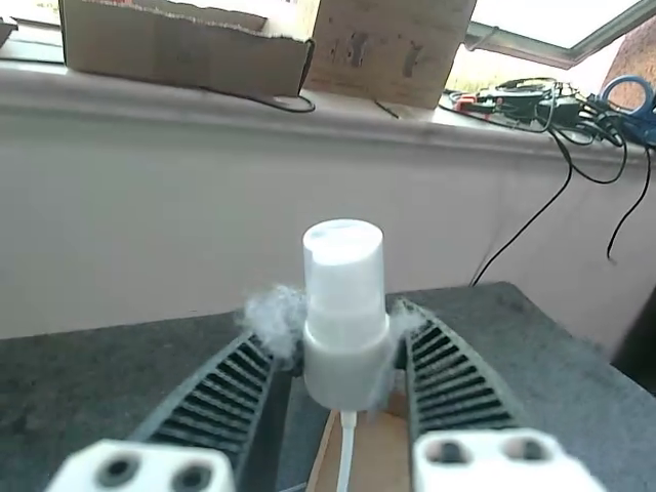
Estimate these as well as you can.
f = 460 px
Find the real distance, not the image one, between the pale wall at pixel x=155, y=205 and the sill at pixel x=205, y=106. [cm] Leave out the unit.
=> 11.5
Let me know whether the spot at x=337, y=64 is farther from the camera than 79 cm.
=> Nope
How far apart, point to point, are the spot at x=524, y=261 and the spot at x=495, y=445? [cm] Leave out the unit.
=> 77.6
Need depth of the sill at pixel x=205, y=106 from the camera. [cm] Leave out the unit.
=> 39.6
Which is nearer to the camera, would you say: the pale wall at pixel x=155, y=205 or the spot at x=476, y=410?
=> spot at x=476, y=410
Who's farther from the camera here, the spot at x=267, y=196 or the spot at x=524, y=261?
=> spot at x=524, y=261
